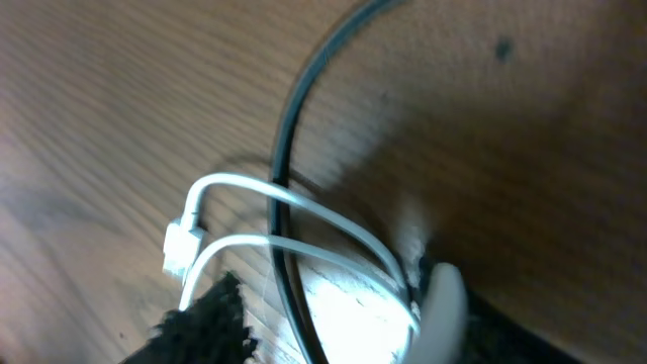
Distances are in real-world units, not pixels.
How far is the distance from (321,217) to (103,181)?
4.45 inches

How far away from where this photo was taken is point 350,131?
9.7 cm

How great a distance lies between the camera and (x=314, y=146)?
103mm

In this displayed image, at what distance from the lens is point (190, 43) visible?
0.116 m

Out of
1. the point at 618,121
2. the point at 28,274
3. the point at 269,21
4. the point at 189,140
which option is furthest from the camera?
the point at 28,274

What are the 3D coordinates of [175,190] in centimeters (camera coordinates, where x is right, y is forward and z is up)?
(-5.9, 13.4, -0.4)

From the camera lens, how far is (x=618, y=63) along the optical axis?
2.72 inches

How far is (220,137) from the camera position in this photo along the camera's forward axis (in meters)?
0.118

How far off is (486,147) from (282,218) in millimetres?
66

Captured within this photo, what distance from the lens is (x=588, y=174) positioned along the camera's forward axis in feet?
0.245

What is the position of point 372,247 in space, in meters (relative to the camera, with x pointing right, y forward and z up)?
(0.016, 0.100, -0.020)

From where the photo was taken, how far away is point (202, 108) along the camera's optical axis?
0.119 metres

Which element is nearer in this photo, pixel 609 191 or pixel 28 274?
pixel 609 191

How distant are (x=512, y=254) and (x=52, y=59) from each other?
202 mm

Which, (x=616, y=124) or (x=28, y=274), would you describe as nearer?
(x=616, y=124)

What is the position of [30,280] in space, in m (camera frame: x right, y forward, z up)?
(-0.184, 0.206, -0.064)

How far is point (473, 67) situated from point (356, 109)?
0.105 feet

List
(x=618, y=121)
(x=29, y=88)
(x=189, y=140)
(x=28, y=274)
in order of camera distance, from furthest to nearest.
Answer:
(x=28, y=274)
(x=29, y=88)
(x=189, y=140)
(x=618, y=121)

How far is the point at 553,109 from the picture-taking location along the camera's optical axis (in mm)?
75

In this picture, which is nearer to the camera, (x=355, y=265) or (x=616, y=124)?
(x=616, y=124)

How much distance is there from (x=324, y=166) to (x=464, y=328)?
0.058 meters

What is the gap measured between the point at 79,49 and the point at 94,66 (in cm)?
1.2

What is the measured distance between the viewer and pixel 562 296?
8.2cm
